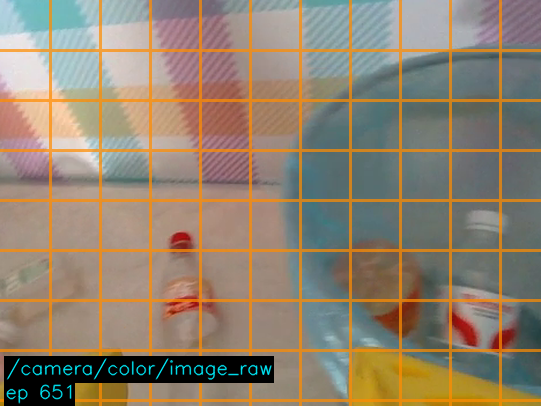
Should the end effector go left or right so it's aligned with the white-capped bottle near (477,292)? right
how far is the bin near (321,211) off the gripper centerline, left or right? 58 millimetres right
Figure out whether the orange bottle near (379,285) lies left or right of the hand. right
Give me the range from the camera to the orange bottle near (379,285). roughly 303 millimetres
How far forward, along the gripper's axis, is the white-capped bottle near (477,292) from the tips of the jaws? roughly 239 millimetres
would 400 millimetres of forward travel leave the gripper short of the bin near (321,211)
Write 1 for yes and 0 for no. 0
